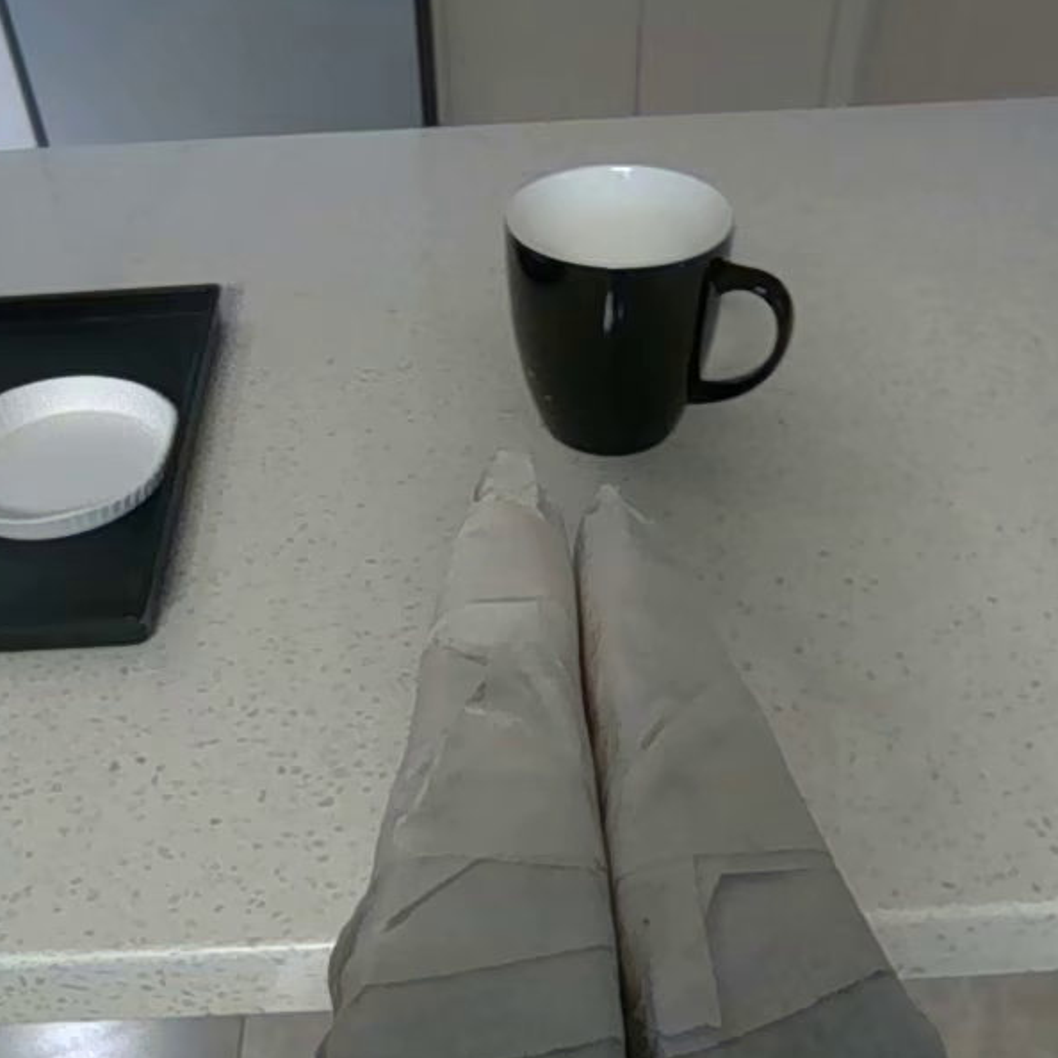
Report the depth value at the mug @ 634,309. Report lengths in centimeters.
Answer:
43 cm
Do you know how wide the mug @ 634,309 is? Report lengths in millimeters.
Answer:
91 mm
